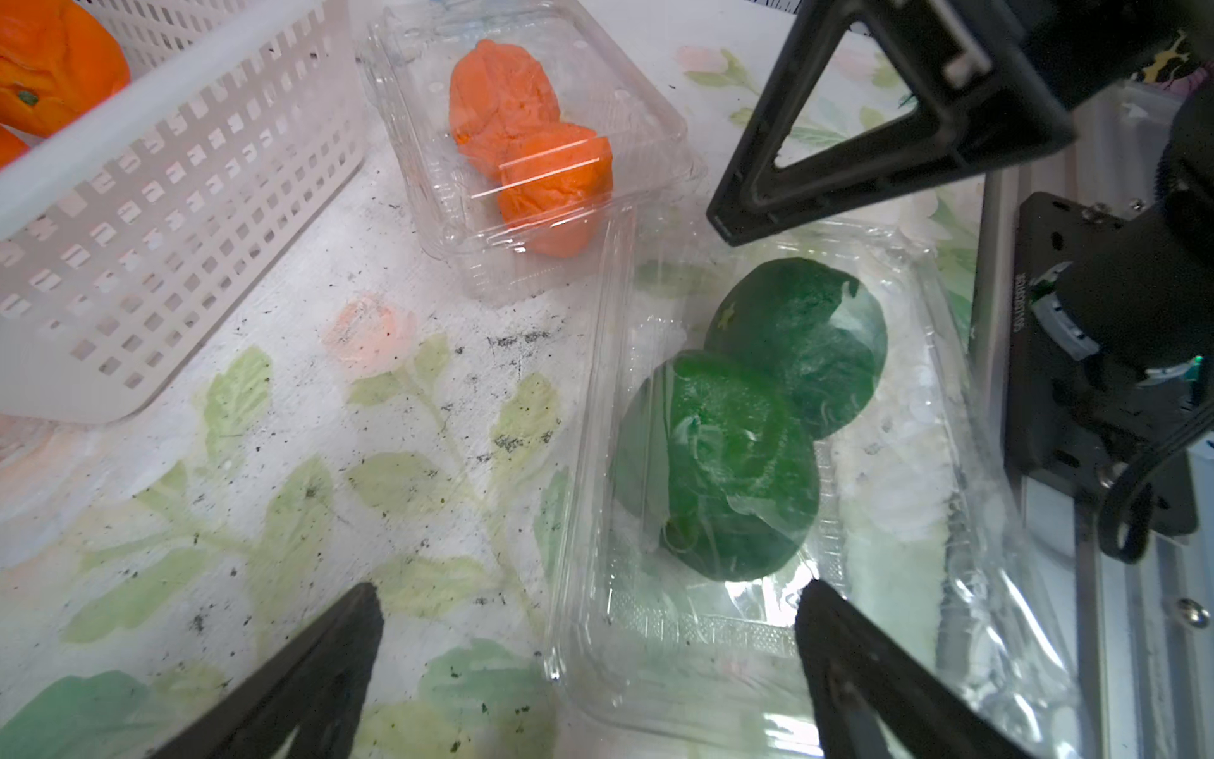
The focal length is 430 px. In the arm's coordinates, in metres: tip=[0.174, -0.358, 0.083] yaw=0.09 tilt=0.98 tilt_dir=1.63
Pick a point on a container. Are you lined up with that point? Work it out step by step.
Container: pixel (672, 649)
Spot straight below the gripper: (587, 613)
Offset right in the image ≈ 0.031 m
Offset up in the image ≈ -0.011 m
Image right, in the arm's axes = (cos(yaw), sin(yaw)) = (cos(0.09), sin(0.09)) = (0.996, 0.090)
Image up, in the arm's axes = (-sin(yaw), cos(yaw)) = (-0.090, 0.996)
Move = offset right · image right + offset up · image up = 0.031 · (0.996, 0.090) + (-0.011) · (-0.090, 0.996) = (0.032, -0.008) m
Goal = tip + move = (0.174, -0.358) + (0.032, -0.008) = (0.206, -0.366) m
Distance to move = √(0.032² + (-0.008)²) = 0.033 m
Lined up (within 0.02 m)? 0.033 ≥ 0.02, so no
